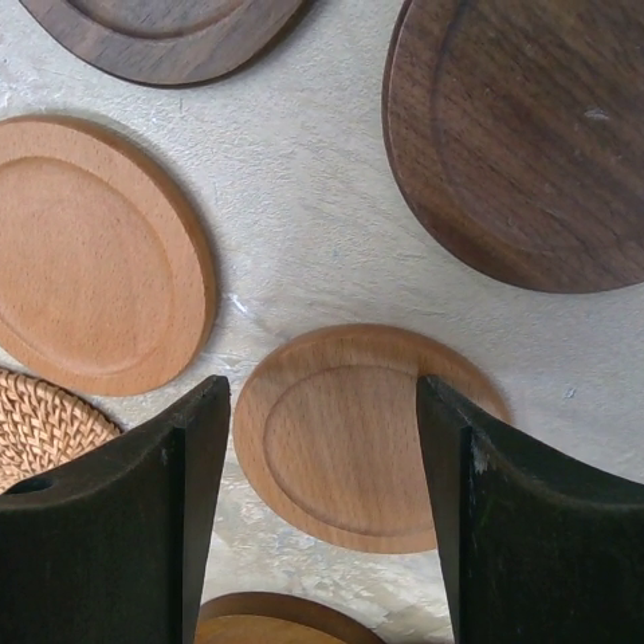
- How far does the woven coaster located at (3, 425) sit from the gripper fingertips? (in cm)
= 13.4
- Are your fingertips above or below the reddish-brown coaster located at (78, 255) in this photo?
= below
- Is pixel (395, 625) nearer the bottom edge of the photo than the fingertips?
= yes
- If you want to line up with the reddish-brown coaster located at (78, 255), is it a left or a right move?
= left
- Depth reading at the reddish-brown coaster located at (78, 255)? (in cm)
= 15.6
